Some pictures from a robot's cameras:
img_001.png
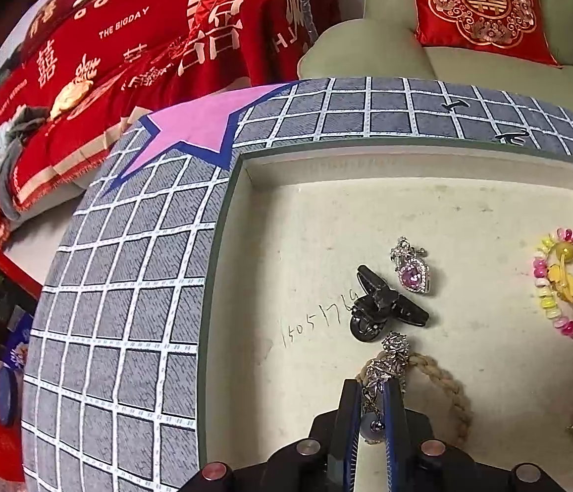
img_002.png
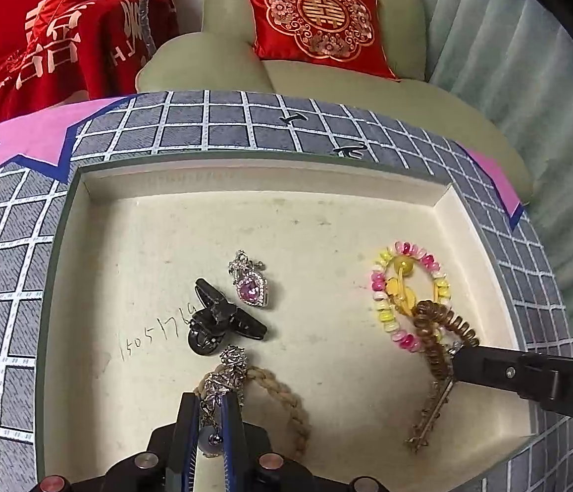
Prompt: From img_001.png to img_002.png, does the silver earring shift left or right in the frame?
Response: left

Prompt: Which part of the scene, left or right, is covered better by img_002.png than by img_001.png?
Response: right

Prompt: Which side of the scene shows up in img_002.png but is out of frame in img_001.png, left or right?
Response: right

